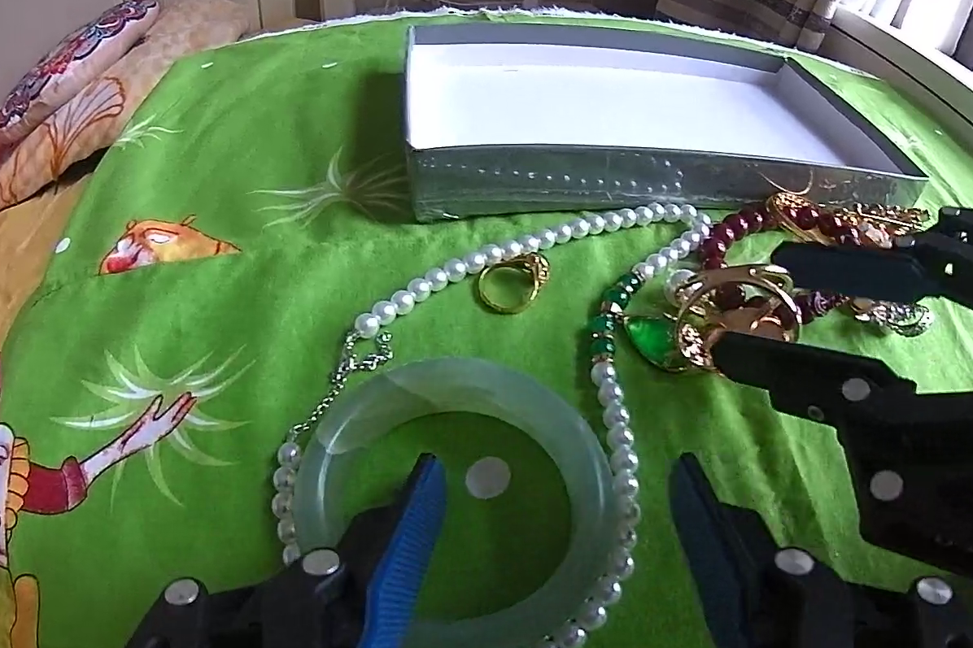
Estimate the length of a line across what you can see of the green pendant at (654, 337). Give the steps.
True size ≈ 2.0 cm
Edge pixels: (646, 314), (666, 371)
Apparent size = √((666 − 646)² + (371 − 314)²) = 60 px
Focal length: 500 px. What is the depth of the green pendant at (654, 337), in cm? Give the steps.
Distance from the camera = focal length × true size ÷ apparent size = 500 × 2.0 ÷ 60 = 16.7 cm
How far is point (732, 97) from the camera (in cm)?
30.9
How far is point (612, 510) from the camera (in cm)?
12.2
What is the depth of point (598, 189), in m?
0.191
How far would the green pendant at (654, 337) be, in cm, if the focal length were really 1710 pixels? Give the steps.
Distance from the camera = focal length × true size ÷ apparent size = 1710 × 2.0 ÷ 60 = 57.0 cm
